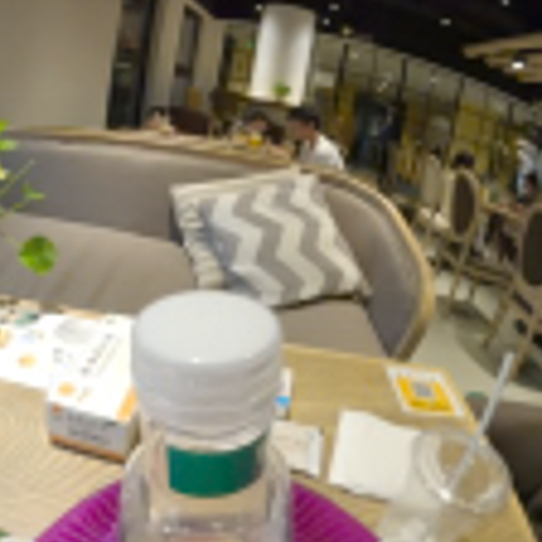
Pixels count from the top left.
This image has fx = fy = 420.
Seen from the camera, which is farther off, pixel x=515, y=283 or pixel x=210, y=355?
pixel x=515, y=283
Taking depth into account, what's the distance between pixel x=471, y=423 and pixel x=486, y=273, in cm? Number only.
251
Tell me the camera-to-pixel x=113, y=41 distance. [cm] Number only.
302
